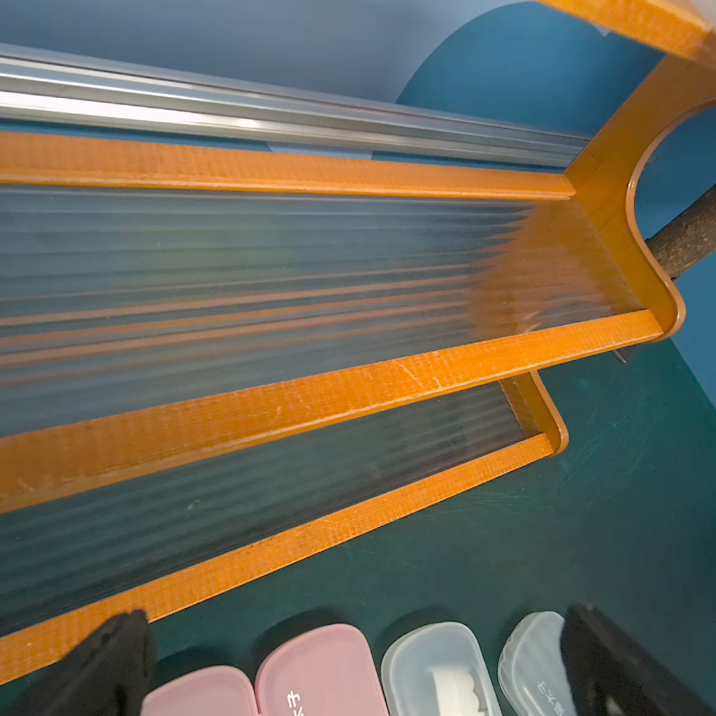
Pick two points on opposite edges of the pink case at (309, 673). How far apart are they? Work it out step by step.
Real size ≈ 7.5 cm
Edge pixels: (257, 673), (377, 673)
Size in the image = 377 - 257 = 120 px
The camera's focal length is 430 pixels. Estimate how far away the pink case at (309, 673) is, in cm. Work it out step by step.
Distance = focal length * real size / size in the image = 430 * 7.5 / 120 = 26.9 cm
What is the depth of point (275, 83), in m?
0.38
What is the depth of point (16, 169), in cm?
16.8
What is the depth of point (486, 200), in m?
0.30
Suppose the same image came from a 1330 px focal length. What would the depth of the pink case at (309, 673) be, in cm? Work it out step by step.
Distance = focal length * real size / size in the image = 1330 * 7.5 / 120 = 83.1 cm
